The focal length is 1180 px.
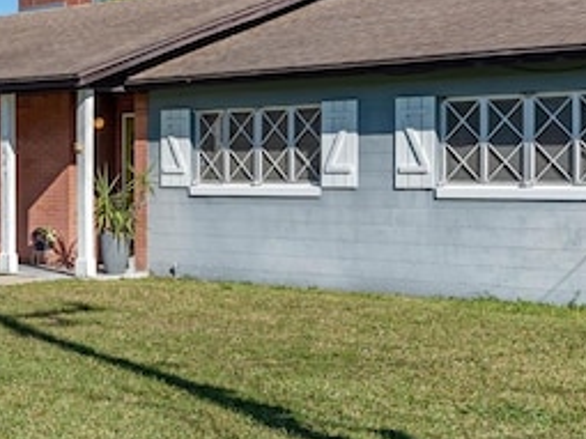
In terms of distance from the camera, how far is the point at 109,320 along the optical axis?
1157 centimetres

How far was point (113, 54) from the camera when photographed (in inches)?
607

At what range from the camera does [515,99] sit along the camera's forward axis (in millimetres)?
12905

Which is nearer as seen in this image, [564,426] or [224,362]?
[564,426]

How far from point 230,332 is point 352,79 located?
14.1ft

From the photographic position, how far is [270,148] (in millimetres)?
14961

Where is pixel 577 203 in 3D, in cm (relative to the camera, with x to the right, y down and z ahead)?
(291, -18, 1246)

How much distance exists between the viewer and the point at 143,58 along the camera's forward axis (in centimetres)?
1570

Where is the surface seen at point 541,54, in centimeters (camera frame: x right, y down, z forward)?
(251, -168, 1217)

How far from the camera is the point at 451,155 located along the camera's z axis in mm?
13494

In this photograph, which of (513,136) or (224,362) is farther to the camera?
(513,136)

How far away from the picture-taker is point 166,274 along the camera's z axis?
15934mm

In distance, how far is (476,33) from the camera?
43.8 feet

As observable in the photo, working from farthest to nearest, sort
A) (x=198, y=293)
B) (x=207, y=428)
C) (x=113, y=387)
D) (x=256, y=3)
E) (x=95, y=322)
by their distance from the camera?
(x=256, y=3), (x=198, y=293), (x=95, y=322), (x=113, y=387), (x=207, y=428)

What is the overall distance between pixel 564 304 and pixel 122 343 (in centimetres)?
498

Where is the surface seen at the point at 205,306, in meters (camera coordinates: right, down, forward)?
(-0.94, 0.93, 12.69)

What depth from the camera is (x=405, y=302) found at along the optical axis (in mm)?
13170

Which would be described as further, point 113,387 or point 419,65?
point 419,65

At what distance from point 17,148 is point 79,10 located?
4356 mm

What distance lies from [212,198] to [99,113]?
101 inches

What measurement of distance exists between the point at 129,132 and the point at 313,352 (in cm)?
807

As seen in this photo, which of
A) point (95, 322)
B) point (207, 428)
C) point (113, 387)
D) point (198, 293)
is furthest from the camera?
point (198, 293)

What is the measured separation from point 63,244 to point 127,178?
142cm
